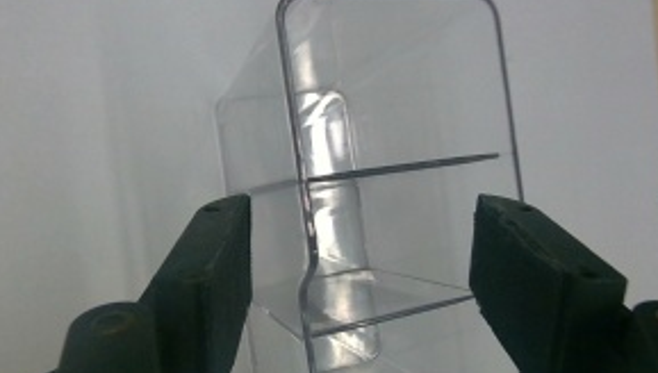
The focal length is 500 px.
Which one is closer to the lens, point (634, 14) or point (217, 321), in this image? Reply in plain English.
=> It looks like point (217, 321) is nearer.
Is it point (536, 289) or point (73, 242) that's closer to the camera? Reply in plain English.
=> point (536, 289)
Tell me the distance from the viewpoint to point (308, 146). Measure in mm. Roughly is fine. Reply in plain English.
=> Estimated at 215 mm.
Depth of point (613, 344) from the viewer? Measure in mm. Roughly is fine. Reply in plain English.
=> Looks like 70 mm.
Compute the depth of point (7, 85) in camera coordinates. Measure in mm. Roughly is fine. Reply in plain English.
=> That's 178 mm.
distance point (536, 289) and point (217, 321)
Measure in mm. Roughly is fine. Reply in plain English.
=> Somewhere around 49 mm.
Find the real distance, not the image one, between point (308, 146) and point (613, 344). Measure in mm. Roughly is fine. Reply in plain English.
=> Around 159 mm, point to point.
